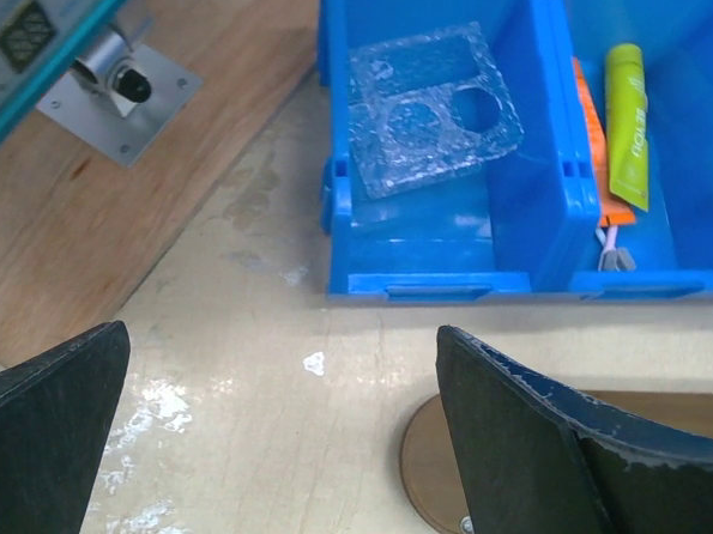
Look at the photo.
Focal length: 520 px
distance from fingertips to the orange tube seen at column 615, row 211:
15 inches
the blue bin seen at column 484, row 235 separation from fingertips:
12 inches
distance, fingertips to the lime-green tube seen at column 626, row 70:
17 inches
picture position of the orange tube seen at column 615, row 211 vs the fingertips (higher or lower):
higher
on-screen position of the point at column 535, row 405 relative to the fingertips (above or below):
below
